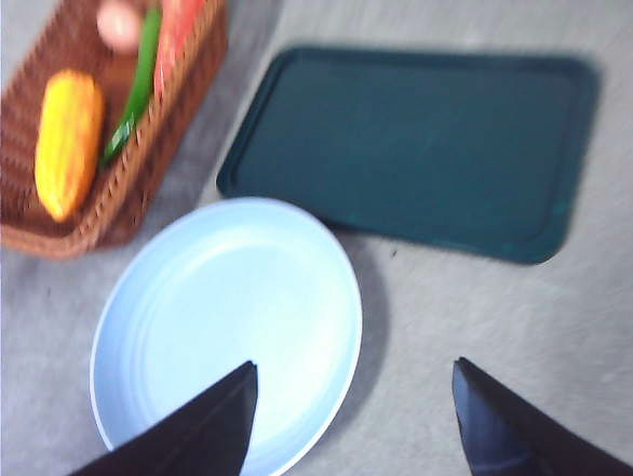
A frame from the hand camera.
Along where the gripper points, the separation between its tips and the corn is 327 millimetres.
The separation between the fingertips and the plate at <245, 280> measures 253 millimetres.
To be in line with the corn, the fingertips should slide 238 millimetres to the left.
The basket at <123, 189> has a depth from the camera of 355 millimetres.
